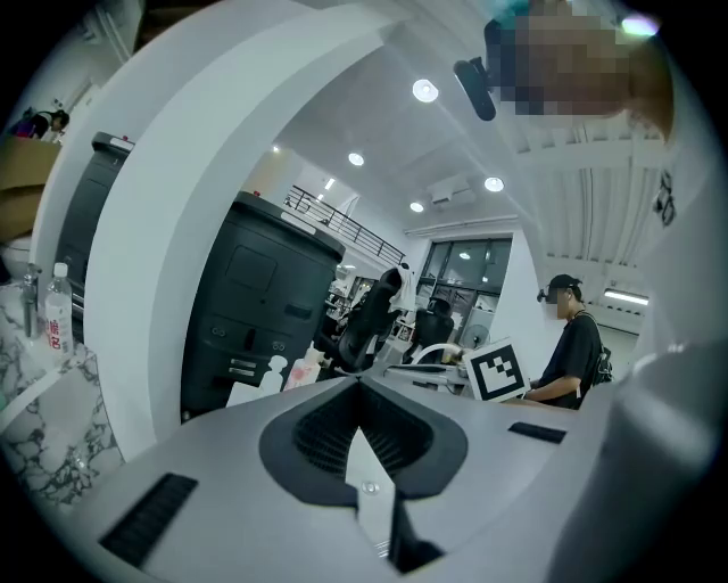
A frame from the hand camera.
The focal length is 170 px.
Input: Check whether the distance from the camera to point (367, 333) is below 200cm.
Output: Yes
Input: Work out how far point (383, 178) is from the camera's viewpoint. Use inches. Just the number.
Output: 204.9
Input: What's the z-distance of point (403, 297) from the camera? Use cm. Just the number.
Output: 113.6
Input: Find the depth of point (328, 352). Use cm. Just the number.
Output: 120.5
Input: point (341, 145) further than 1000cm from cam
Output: No
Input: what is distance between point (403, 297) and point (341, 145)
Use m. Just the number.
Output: 5.736
